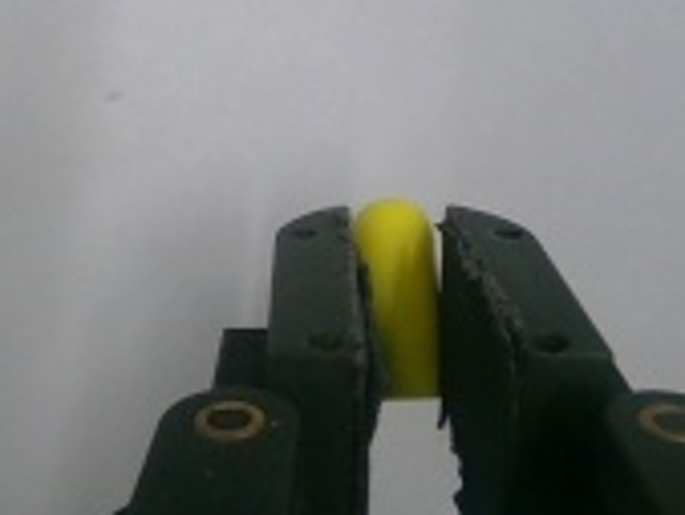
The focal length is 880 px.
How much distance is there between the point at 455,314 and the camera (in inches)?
3.68

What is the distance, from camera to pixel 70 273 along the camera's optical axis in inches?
5.18

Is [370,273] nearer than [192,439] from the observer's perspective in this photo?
No

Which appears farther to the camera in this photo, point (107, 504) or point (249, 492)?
point (107, 504)

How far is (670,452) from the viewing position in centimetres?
6.7

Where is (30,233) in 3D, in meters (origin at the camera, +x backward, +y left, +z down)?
(-0.131, 0.047, -0.004)

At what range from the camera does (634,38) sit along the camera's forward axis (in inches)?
5.93

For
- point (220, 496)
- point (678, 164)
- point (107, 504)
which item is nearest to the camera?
point (220, 496)

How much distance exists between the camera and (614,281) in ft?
0.473

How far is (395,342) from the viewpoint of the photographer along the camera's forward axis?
3.82 inches

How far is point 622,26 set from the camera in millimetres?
151

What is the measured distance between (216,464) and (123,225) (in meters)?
0.075

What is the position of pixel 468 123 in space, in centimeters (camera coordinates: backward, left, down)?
(-14.4, -2.0, -2.2)

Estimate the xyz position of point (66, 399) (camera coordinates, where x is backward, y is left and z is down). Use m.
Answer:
(-0.129, 0.041, 0.021)

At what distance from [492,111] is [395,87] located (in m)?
0.017

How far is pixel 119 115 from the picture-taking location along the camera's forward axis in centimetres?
13.6

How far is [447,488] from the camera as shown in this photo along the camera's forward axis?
13.6cm

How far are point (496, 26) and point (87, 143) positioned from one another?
70 mm

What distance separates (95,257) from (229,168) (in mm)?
25

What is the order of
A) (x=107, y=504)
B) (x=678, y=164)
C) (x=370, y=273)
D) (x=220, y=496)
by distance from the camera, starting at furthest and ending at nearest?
(x=678, y=164) → (x=107, y=504) → (x=370, y=273) → (x=220, y=496)

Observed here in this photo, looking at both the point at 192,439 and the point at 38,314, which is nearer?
the point at 192,439

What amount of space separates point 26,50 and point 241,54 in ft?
0.110

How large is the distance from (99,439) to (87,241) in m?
0.030
